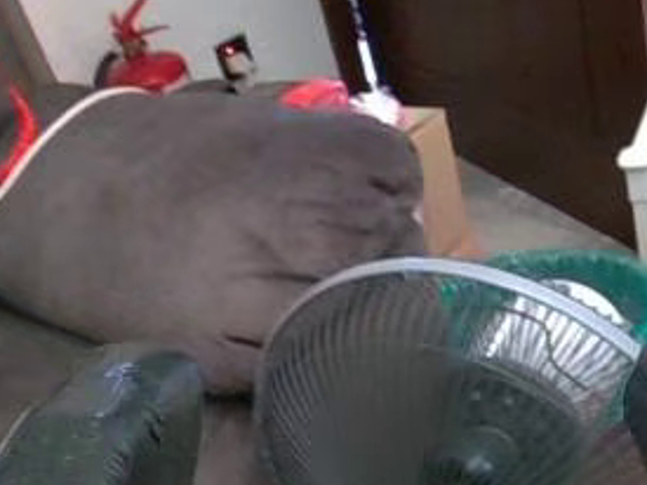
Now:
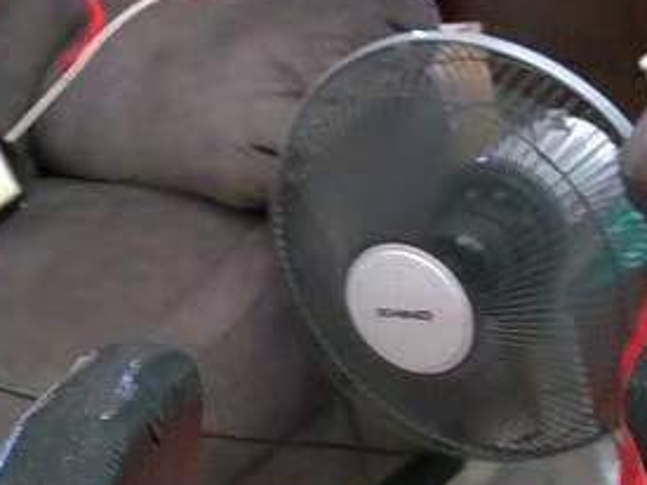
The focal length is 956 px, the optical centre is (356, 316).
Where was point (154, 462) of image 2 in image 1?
on the gripper
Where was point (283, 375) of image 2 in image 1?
out of view
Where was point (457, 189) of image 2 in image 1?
[477, 432]
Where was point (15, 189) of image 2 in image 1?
out of view
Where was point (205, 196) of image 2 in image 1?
hidden
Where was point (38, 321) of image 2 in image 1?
out of view
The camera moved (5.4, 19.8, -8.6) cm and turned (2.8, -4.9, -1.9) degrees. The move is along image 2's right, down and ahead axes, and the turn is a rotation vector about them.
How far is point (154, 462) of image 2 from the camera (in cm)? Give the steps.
Match in image 1: it moves with the camera, so can't triangulate
Estimated depth ≈ 8.3 cm
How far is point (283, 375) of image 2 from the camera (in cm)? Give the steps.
Match in image 1: out of view, so can't triangulate
Estimated depth ≈ 86.0 cm
